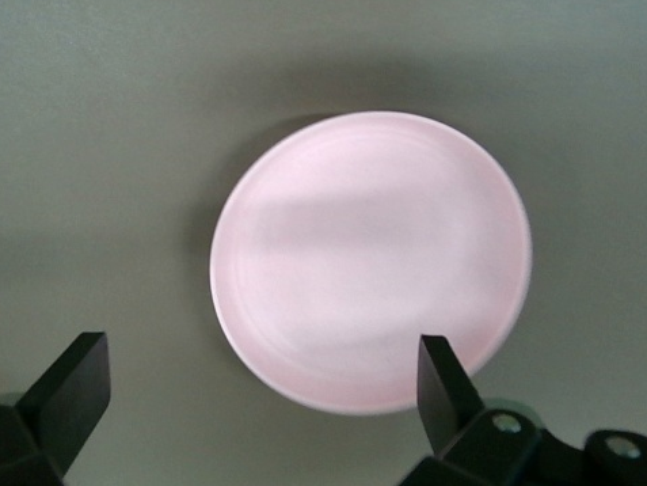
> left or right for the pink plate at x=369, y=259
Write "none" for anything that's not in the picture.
Right.
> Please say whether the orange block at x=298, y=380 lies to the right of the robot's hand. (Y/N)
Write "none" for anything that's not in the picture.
none
